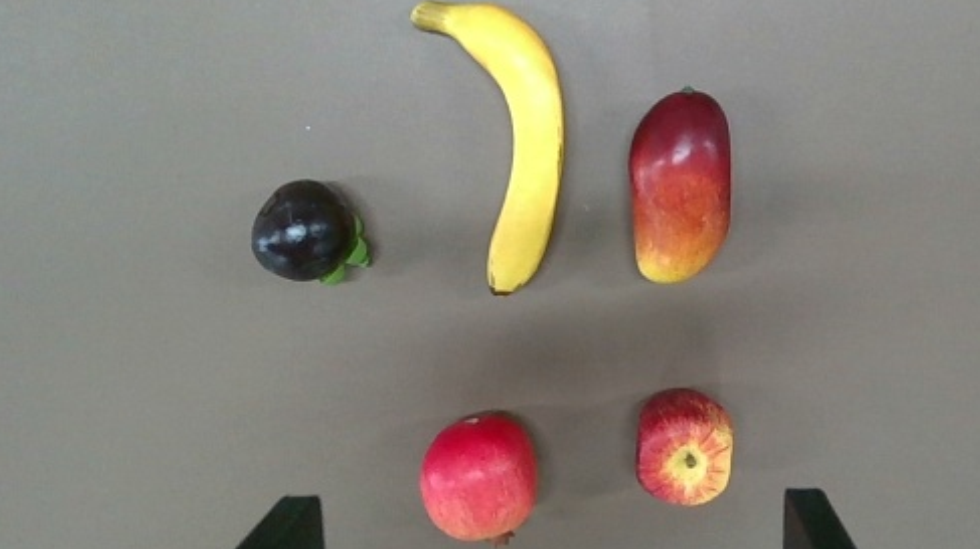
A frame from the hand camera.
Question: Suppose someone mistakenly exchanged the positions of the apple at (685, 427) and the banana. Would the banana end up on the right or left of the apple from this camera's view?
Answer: Right

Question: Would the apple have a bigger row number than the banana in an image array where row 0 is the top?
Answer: Yes

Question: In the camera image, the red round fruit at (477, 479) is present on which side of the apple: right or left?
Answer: Left

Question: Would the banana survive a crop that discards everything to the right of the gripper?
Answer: Yes

